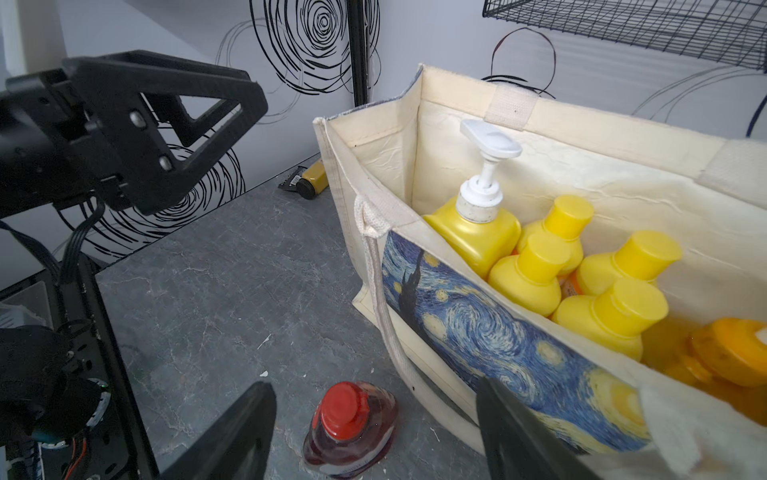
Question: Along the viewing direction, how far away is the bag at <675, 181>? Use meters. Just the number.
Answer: 0.191

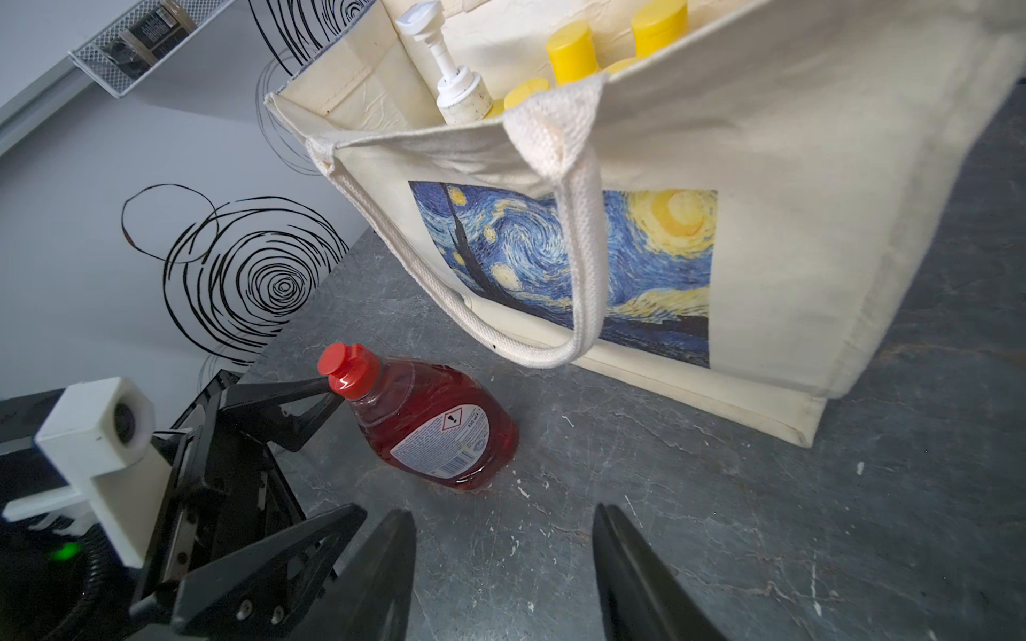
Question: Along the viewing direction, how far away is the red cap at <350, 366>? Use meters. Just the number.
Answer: 0.210

